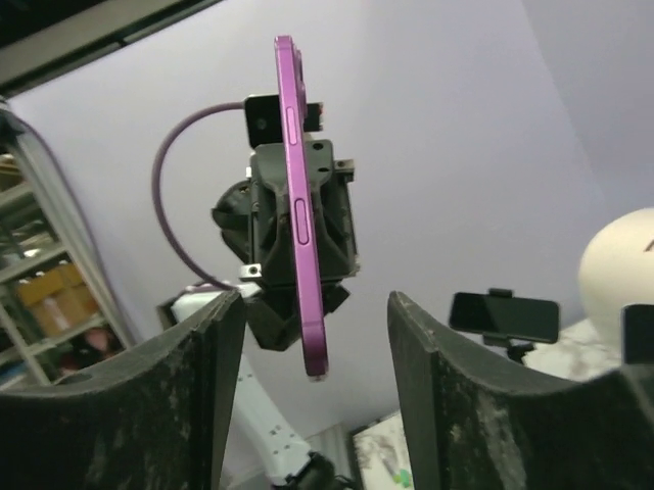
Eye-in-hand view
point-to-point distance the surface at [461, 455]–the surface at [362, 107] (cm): 82.6
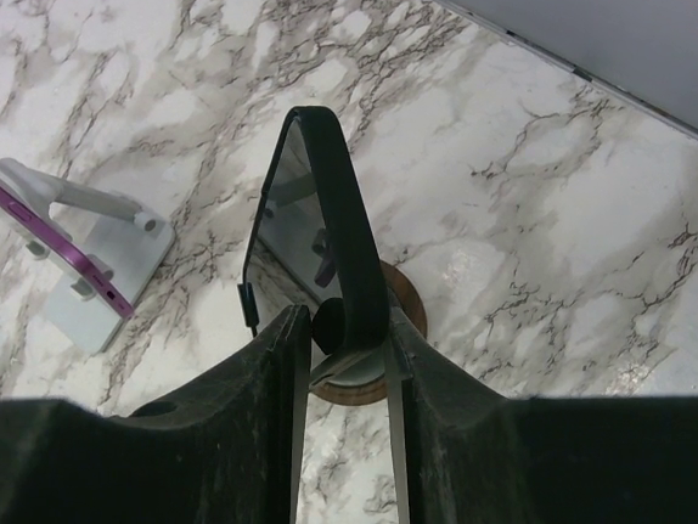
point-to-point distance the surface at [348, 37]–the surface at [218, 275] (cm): 19.6
